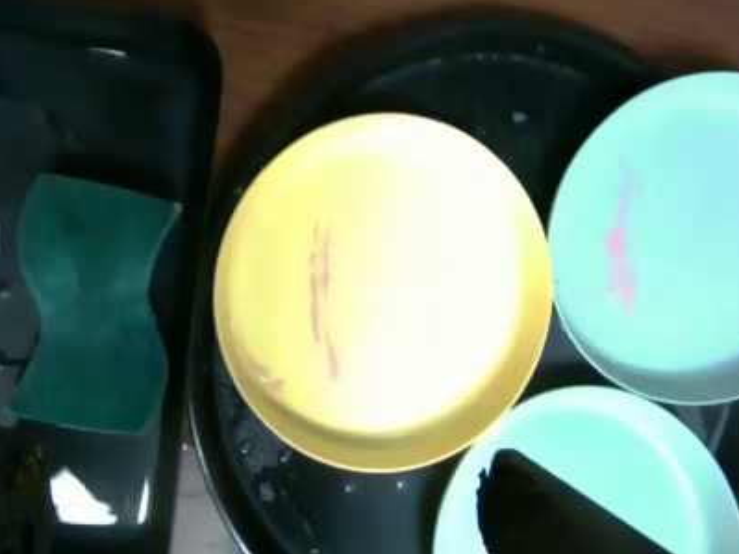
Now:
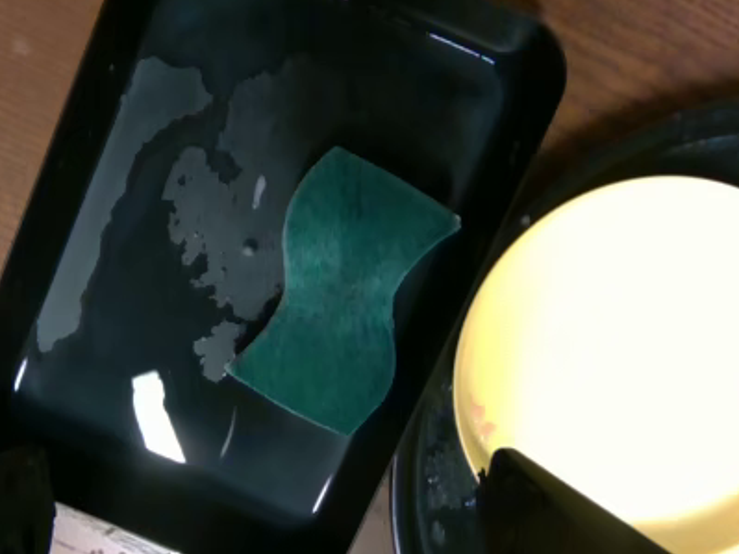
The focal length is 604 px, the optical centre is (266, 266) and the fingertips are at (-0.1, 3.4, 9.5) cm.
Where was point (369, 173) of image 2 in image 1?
[77, 188]
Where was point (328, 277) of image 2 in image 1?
[72, 294]
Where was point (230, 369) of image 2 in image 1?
[9, 409]
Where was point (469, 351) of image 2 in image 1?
[235, 318]
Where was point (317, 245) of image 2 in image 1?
[53, 268]
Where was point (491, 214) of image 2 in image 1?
[206, 193]
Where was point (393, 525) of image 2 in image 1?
[214, 499]
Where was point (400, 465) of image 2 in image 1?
[204, 442]
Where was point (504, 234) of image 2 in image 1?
[221, 207]
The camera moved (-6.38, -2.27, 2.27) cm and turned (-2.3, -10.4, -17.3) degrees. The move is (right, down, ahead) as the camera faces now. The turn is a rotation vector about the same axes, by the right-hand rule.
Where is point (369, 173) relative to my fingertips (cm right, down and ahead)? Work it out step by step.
Same point in image 1: (77, 188)
Lens distortion: small
Corrected for the turn = (77, 188) rotated by (2.3, 10.4, 17.3) degrees = (224, 131)
Shift in x = 224 − 369 = -145 px
Pixels from centre = 224 − 266 = -42 px
Depth = (focal length × move right − pixels from centre × move ahead) ÷ shift = (604 × (-6.38) − (-42) × 2.27) ÷ (-145) = (-3853.52 − (-95.34)) ÷ (-145) = -3758.18 ÷ (-145) = 25.9 cm
Right of the camera = (x − centre x) × depth ÷ focal length = (369 − 266) × 25.9 ÷ 604 = 4.4 cm
Down from the camera = (y − centre y) × depth ÷ focal length = (173 − 266) × 25.9 ÷ 604 = -4.0 cm
Offset = (right, down, depth) − fingertips = (4.4, -4.0, 25.9) − (-0.1, 3.4, 9.5) = (4.5, -7.4, 16.4) cm
Between the fingers? no
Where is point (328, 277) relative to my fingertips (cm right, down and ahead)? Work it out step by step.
Same point in image 1: (72, 294)
Lens distortion: small
Corrected for the turn = (72, 294) rotated by (2.3, 10.4, 17.3) degrees = (190, 229)
Shift in x = 190 − 328 = -138 px
Pixels from centre = 190 − 266 = -76 px
Depth = (focal length × move right − pixels from centre × move ahead) ÷ shift = (604 × (-6.38) − (-76) × 2.27) ÷ (-138) = (-3853.52 − (-172.52)) ÷ (-138) = -3681 ÷ (-138) = 26.7 cm
Right of the camera = (x − centre x) × depth ÷ focal length = (328 − 266) × 26.7 ÷ 604 = 2.7 cm
Down from the camera = (y − centre y) × depth ÷ focal length = (277 − 266) × 26.7 ÷ 604 = 0.5 cm
Offset = (right, down, depth) − fingertips = (2.7, 0.5, 26.7) − (-0.1, 3.4, 9.5) = (2.8, -2.9, 17.2) cm
Between the fingers? no
